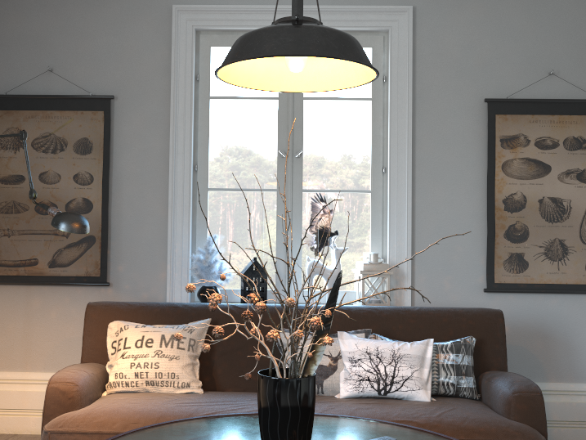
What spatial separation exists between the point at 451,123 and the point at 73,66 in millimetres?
2299

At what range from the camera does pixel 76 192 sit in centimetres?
427

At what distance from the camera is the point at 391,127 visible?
4.31 m

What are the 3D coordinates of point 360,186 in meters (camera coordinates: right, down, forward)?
(0.41, -0.20, 4.36)

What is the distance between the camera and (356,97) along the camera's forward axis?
14.3 ft

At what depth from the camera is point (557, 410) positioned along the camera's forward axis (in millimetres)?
4241

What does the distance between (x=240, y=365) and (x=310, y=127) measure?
153 cm

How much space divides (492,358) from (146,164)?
7.32 feet

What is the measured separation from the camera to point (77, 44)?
4.34 m

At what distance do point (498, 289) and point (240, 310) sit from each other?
1560 mm

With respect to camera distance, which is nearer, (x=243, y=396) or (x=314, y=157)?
(x=243, y=396)

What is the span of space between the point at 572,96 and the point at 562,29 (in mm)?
410

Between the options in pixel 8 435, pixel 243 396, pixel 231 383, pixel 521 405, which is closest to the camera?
pixel 521 405

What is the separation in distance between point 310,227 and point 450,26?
146cm

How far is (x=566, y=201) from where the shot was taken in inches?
168

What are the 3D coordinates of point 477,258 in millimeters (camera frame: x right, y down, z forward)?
(1085, 223, 4305)

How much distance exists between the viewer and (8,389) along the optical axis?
425cm

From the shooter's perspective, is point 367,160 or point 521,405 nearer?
point 521,405

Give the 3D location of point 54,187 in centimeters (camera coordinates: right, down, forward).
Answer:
(-142, -19, 427)

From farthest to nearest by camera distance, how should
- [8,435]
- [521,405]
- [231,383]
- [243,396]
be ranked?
1. [8,435]
2. [231,383]
3. [243,396]
4. [521,405]

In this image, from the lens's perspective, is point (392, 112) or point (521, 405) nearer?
point (521, 405)

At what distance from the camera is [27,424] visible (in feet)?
13.9

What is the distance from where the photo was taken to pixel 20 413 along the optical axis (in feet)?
13.9
